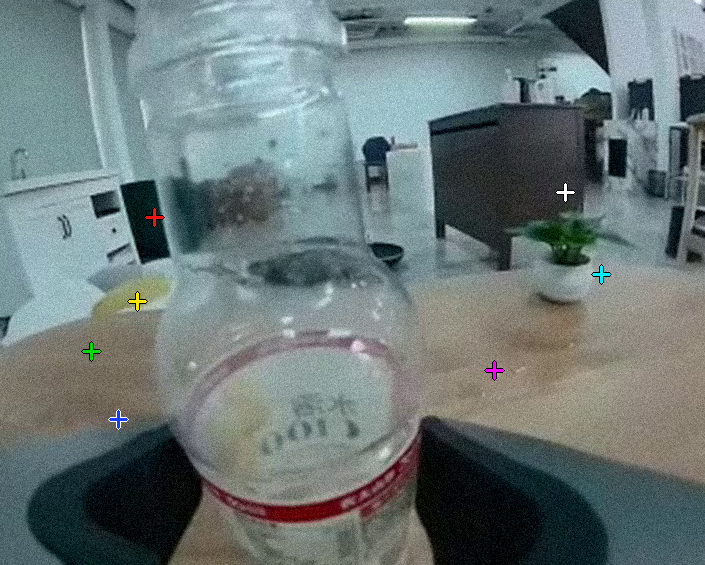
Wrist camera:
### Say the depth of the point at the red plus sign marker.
around 224.3 centimetres

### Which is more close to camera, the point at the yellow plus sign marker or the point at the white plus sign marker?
the point at the yellow plus sign marker

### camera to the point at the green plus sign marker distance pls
around 28.3 centimetres

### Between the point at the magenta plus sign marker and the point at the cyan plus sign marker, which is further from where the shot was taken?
the point at the cyan plus sign marker

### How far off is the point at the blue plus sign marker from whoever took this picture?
around 19.6 centimetres

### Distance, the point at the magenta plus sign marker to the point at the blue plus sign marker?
around 29.0 centimetres

